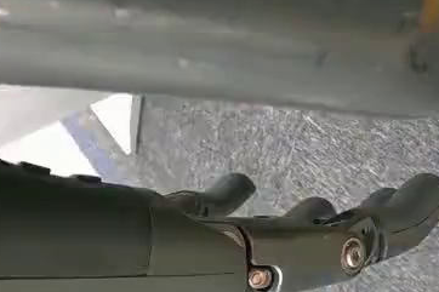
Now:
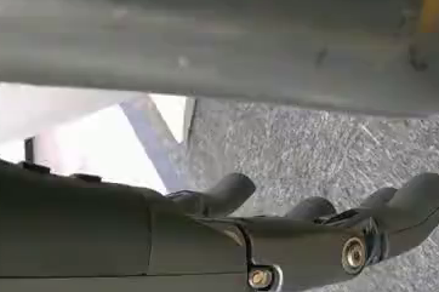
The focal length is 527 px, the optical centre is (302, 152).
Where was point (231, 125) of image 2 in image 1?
[178, 131]
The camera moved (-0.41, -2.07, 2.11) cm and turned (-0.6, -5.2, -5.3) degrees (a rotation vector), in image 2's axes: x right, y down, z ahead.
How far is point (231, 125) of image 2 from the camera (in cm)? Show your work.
Same point in image 1: (178, 131)
Lens distortion: small
Without the rotation = (178, 131) rotated by (0.6, 5.2, 5.3) degrees = (230, 117)
Disparity in y = 117 - 125 = -8 px, too small to triangulate
Depth ≈ 113.2 cm
